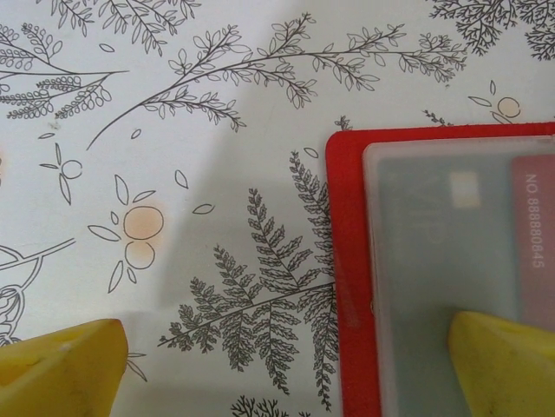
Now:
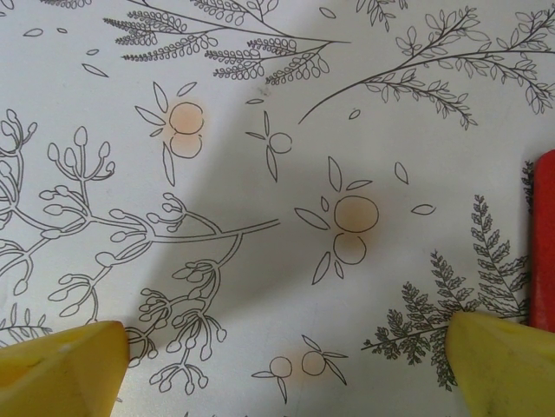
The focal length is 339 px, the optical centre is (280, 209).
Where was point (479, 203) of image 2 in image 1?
[253, 196]
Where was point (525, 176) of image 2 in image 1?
[293, 165]
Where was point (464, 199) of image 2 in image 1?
[239, 194]
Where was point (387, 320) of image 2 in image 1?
[178, 315]
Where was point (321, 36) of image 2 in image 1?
[102, 69]
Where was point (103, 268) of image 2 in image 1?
out of view
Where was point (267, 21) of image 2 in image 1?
[53, 62]
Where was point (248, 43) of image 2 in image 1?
[37, 85]
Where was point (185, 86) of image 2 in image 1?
out of view
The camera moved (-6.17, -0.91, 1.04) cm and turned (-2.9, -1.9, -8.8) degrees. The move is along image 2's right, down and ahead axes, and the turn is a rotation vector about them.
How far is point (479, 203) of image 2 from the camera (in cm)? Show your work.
Match in image 1: (253, 196)
Lens distortion: small
With the camera's turn undone = (253, 196) rotated by (2.9, 1.9, 8.8) degrees = (268, 176)
Disparity in x = 268 − 479 = -211 px
Pixels from centre = 268 − 280 = -12 px
Depth = (focal length × move right − pixels from centre × move ahead) / disparity = (339 × (-6.17) − (-12) × 1.04) / (-211) = (-2091.63 − (-12.48)) / (-211) = -2079.15 / (-211) = 9.9 cm
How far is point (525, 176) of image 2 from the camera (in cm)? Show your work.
Match in image 1: (293, 165)
Lens distortion: small
With the camera's turn undone = (293, 165) rotated by (2.9, 1.9, 8.8) degrees = (312, 151)
Disparity in x = 312 − 525 = -213 px
Pixels from centre = 312 − 280 = 32 px
Depth = (focal length × move right − pixels from centre × move ahead) / disparity = (339 × (-6.17) − 32 × 1.04) / (-213) = (-2091.63 − 33.28) / (-213) = -2124.91 / (-213) = 10.0 cm
